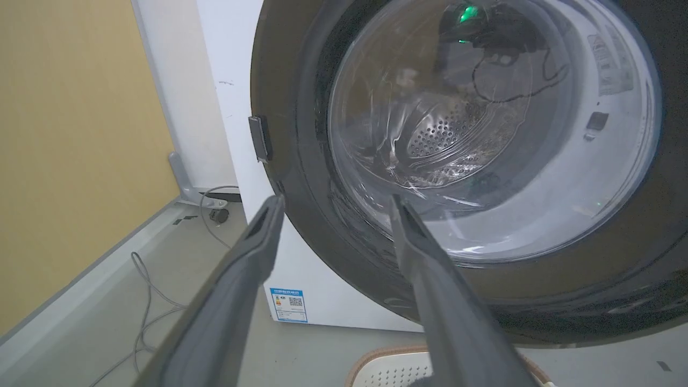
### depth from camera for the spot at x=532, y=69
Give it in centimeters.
31.8 cm from the camera.

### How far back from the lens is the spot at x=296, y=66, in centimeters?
About 30.0 cm from the camera.

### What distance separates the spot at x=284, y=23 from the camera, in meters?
Around 0.276 m.

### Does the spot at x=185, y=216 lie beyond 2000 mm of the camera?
nope

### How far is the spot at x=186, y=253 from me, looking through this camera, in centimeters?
Maybe 84.9 cm.

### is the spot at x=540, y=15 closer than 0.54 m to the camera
yep

